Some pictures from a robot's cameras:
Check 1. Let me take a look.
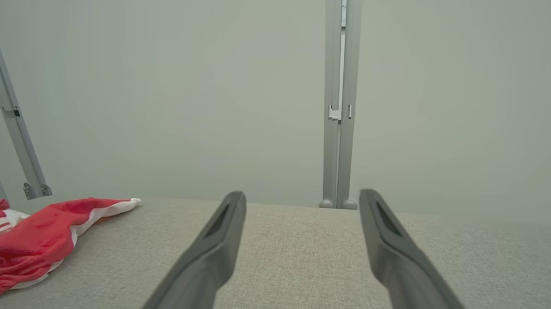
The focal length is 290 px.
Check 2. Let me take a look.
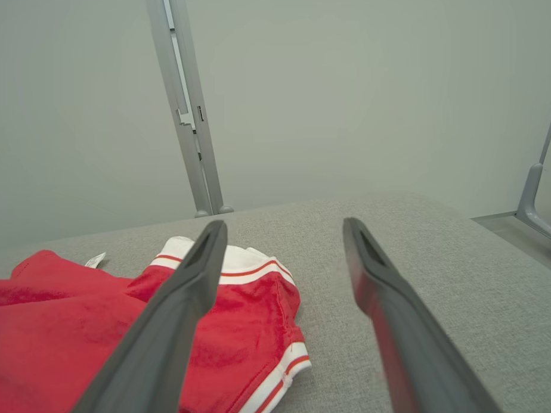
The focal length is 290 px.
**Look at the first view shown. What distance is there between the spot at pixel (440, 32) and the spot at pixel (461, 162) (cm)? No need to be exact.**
about 31 cm

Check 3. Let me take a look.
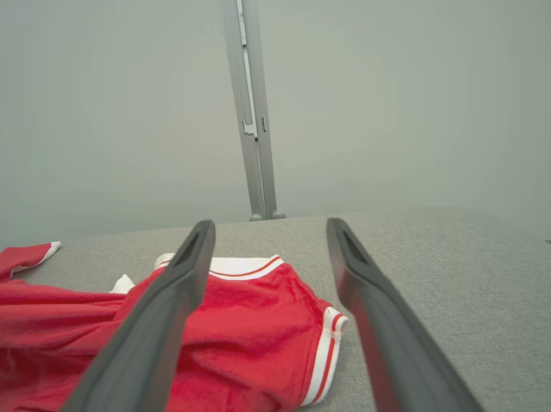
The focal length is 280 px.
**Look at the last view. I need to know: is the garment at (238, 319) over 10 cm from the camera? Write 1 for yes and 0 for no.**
1

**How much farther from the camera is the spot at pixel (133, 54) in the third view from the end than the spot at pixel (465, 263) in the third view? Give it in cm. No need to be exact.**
47 cm

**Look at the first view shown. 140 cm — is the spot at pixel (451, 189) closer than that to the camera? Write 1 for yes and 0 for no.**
1

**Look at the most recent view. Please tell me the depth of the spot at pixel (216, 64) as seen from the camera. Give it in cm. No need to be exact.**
about 66 cm

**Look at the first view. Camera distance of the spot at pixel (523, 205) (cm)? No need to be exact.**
about 68 cm

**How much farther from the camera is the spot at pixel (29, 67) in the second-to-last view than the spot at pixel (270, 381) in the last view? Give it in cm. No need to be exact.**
40 cm

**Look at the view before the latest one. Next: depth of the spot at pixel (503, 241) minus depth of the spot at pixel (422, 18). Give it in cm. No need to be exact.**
about -29 cm

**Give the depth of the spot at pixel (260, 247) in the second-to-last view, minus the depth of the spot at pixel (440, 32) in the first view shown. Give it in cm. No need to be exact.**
-25 cm

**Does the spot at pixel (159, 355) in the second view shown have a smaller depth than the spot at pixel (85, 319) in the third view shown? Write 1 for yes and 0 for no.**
1

